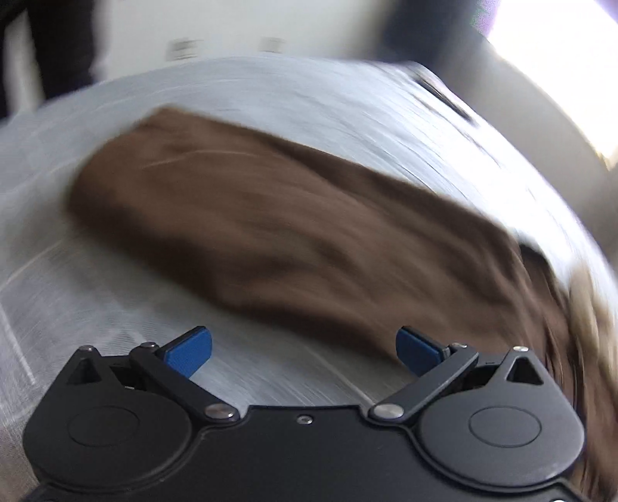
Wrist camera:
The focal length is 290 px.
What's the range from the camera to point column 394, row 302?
17.4 centimetres

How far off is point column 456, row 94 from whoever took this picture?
164.5 centimetres

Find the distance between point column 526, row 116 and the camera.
146.5 centimetres

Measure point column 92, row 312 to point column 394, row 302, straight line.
18.3 centimetres

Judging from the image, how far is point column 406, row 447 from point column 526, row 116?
247.7 centimetres

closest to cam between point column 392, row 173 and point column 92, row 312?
Point column 92, row 312

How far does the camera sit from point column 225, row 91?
27.9 centimetres

